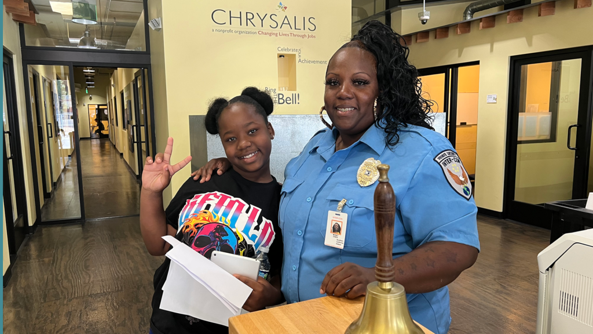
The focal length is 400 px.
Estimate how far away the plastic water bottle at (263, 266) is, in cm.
133.1
